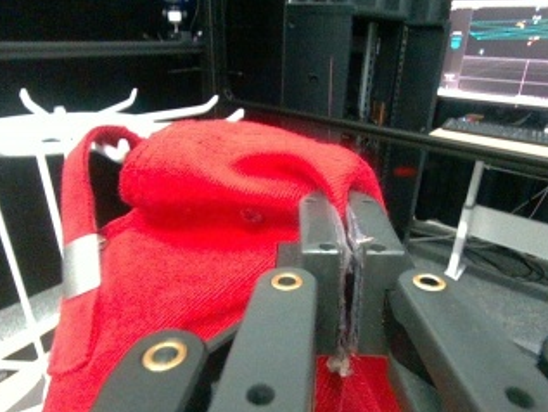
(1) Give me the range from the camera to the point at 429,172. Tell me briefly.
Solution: The camera is separated from the point at 429,172 by 2129 millimeters.
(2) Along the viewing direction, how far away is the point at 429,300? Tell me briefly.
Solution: The distance from the camera to the point at 429,300 is 66 millimeters.
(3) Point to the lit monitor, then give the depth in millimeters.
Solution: 538,51, 1245 millimeters
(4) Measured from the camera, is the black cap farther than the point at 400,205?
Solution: I don't see a black cap.
